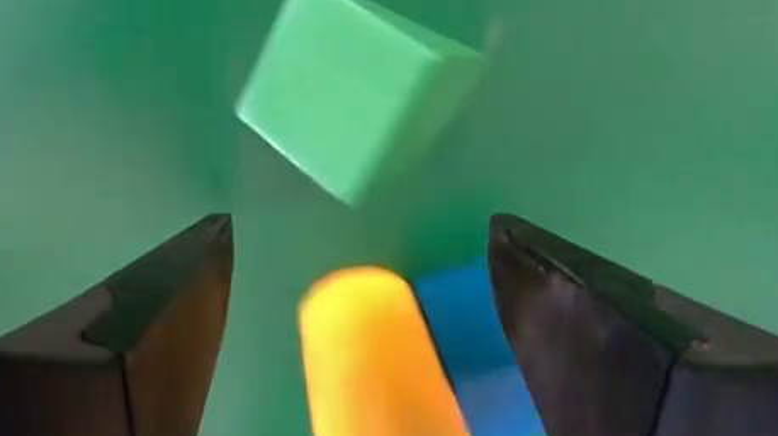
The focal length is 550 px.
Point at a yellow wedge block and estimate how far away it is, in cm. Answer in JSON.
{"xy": [383, 401], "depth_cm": 9.6}
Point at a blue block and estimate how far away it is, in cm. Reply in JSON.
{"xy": [454, 292], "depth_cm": 12.6}
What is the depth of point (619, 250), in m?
0.149
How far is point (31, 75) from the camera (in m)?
0.103
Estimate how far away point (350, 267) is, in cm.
13.8
